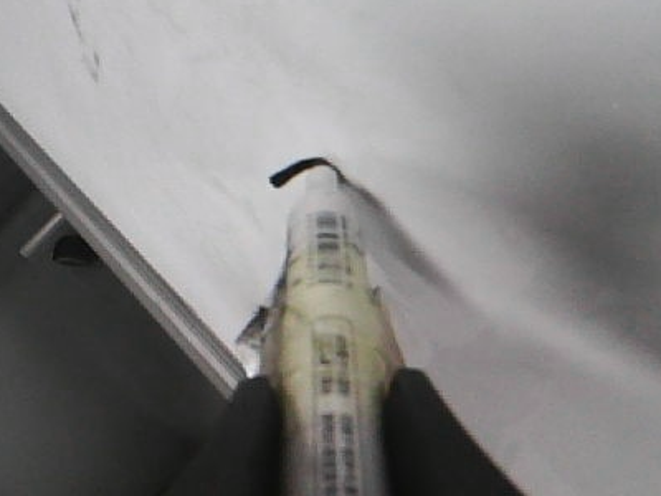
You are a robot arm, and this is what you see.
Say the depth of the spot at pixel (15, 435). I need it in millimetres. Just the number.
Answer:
1280
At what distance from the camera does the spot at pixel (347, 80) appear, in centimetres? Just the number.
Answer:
16.2
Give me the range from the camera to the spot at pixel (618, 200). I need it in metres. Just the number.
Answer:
0.127
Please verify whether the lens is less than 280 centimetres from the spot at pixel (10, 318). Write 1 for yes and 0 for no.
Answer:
1
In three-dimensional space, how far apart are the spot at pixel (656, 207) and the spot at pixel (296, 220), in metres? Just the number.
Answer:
0.062
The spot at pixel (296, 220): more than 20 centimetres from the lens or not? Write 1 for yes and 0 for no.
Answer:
0
